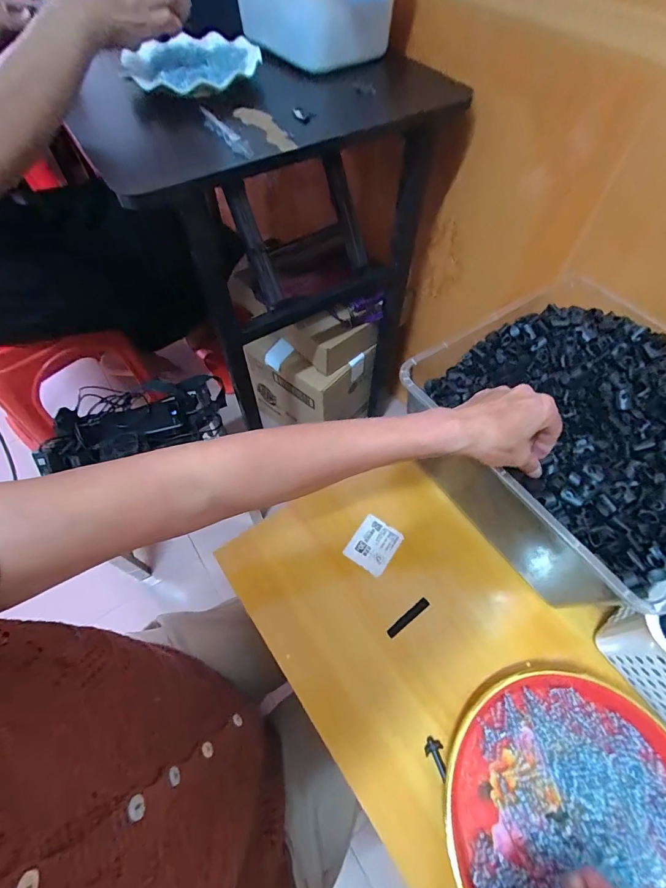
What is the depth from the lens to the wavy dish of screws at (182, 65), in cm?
54.6
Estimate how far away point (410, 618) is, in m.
0.420
